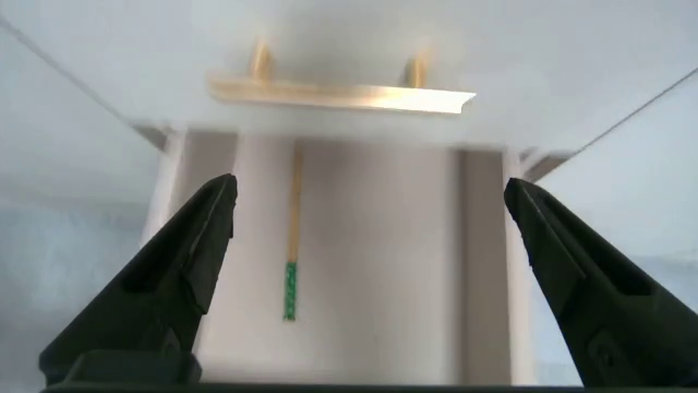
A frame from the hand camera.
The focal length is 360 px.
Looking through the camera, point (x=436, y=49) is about 19.2 centimeters away.
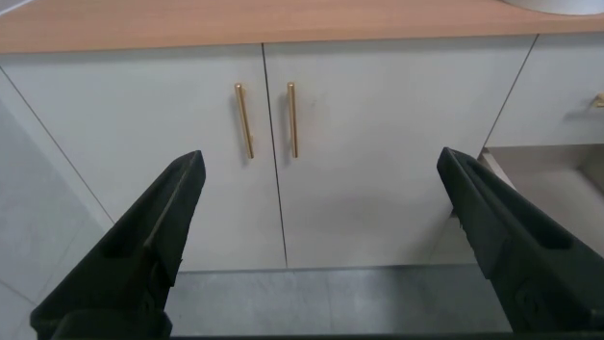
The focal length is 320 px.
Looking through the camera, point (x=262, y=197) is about 65.0 centimeters away.
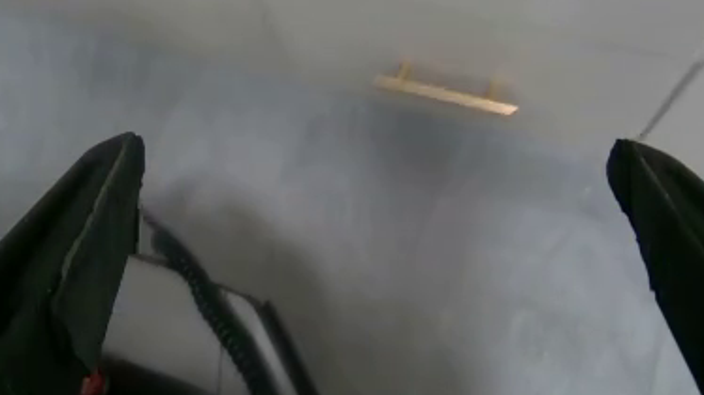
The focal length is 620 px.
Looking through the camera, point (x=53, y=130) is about 87.5 centimeters away.
